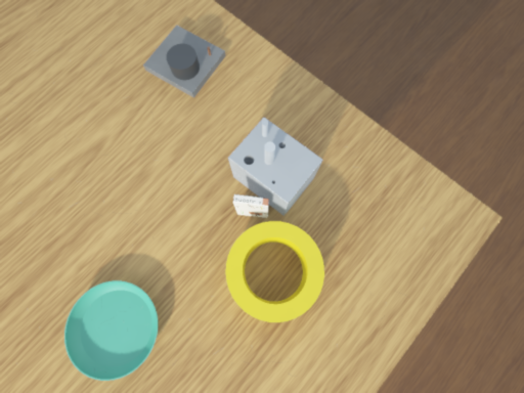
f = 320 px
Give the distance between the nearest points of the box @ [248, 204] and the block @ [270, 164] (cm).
1 centimeter
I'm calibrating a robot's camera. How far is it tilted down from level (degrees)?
75°
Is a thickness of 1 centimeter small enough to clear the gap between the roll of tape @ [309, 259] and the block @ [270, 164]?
Yes
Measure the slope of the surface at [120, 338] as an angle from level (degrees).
0°
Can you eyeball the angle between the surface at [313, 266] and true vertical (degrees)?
90°
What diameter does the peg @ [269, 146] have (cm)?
1 centimeter
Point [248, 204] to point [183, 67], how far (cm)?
23 centimeters
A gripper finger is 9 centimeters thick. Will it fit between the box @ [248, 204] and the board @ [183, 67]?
Yes
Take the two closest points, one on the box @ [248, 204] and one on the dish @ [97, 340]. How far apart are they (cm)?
15 centimeters
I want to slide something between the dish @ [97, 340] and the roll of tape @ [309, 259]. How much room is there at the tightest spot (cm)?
9 centimeters
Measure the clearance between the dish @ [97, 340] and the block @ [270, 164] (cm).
19 centimeters
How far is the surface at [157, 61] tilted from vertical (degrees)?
90°
